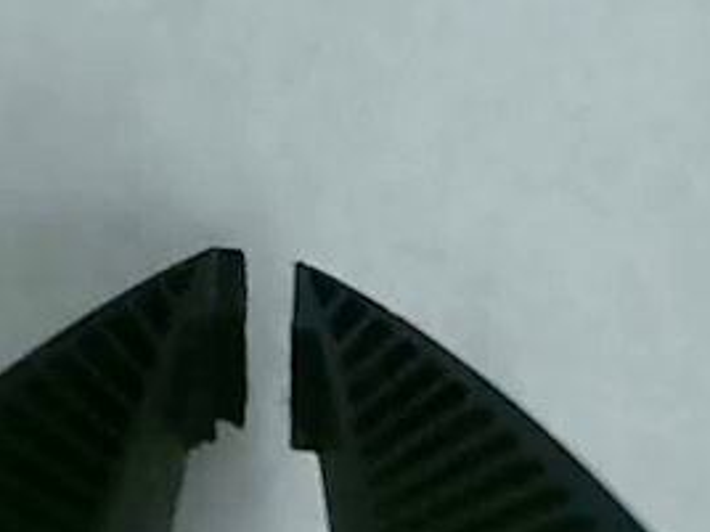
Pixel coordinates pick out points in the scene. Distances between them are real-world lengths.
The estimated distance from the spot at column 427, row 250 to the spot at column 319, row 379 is 0.027 meters.
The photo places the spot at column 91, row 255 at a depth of 0.134 meters.
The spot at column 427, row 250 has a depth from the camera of 0.137 meters.
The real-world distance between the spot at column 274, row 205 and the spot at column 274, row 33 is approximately 0.020 meters.
